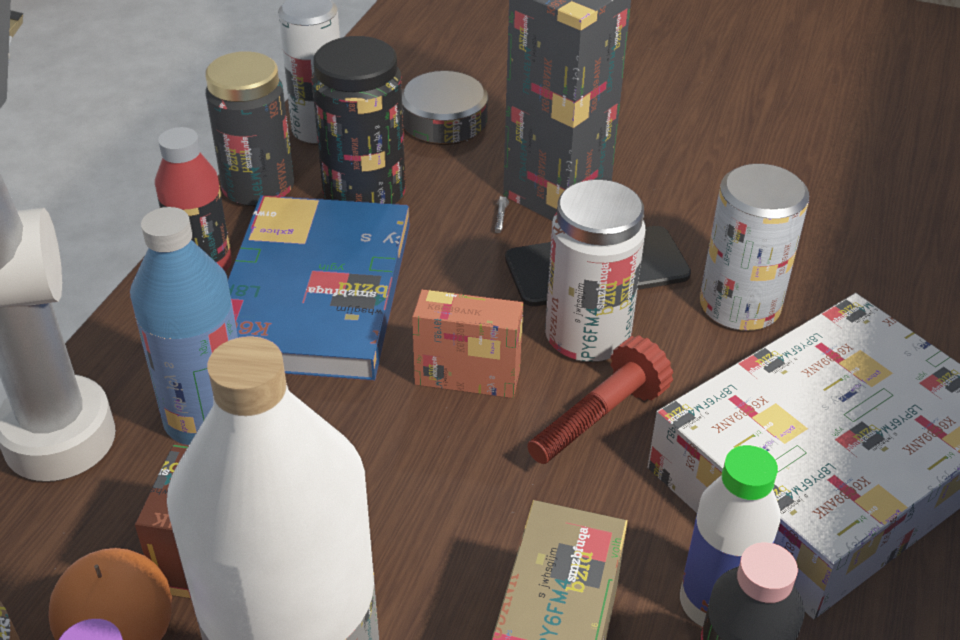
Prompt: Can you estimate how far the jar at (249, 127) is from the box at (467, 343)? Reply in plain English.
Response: The Euclidean distance from the box at (467, 343) to the jar at (249, 127) measures 29.3 cm.

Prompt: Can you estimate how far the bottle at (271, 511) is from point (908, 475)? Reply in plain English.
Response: The Euclidean distance from point (908, 475) to the bottle at (271, 511) measures 45.2 cm.

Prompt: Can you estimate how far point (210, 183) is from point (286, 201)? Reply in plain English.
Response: The Euclidean distance from point (286, 201) to point (210, 183) measures 10.4 cm.

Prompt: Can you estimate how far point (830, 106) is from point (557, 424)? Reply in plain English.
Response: The Euclidean distance from point (557, 424) to point (830, 106) measures 55.5 cm.

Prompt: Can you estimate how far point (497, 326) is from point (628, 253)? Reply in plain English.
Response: The Euclidean distance from point (628, 253) to point (497, 326) measures 10.8 cm.

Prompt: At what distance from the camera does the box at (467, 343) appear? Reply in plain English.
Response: The camera sees the box at (467, 343) at a depth of 85.8 cm.

